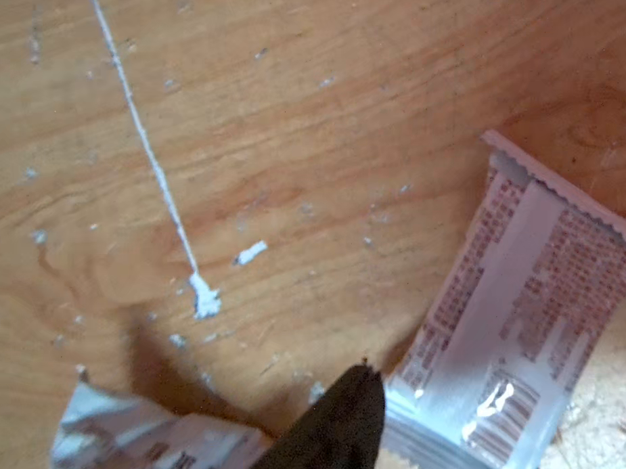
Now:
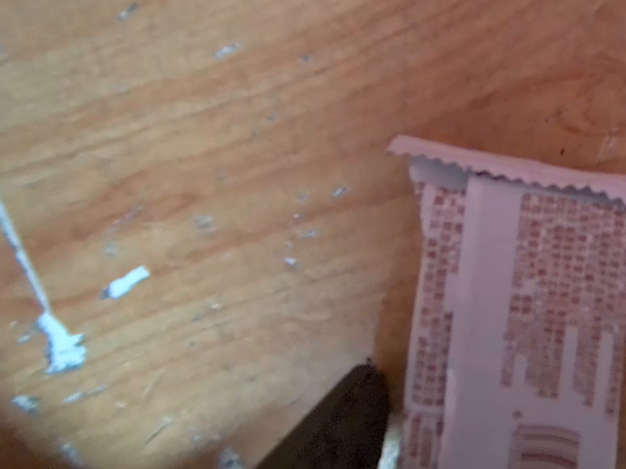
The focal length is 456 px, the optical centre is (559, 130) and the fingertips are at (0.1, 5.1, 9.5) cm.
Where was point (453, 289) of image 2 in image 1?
[490, 254]
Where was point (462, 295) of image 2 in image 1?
[495, 262]
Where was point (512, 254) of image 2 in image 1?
[541, 247]
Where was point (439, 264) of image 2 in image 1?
[488, 232]
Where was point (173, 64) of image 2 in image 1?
[290, 92]
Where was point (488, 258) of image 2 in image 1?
[523, 244]
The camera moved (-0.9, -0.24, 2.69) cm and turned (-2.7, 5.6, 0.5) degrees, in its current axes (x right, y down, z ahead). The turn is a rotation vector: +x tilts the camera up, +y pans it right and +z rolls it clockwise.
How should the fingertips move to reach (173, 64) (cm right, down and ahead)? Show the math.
Match in image 1: (290, 92)
Lens distortion: small
Corrected for the turn = (290, 92) rotated by (2.7, -5.6, -0.5) degrees = (224, 70)
Shift in x = 224 - 173 = 51 px
Pixels from centre = 224 - 559 = -335 px
Depth = (focal length · move right - pixels from centre · move ahead) / shift = (456 · (-0.9) - (-335) · 2.69) / 51 = (-410.4 - (-901.15)) / 51 = 490.75 / 51 = 9.6 cm
Right of the camera = (x - centre x) · depth / focal length = (173 - 559) · 9.6 / 456 = -8.1 cm
Down from the camera = (y - centre y) · depth / focal length = (64 - 130) · 9.6 / 456 = -1.4 cm
Offset = (right, down, depth) - fingertips = (-8.1, -1.4, 9.6) - (0.1, 5.1, 9.5) = (-8.2, -6.5, 0.1) cm
Between the fingers? no
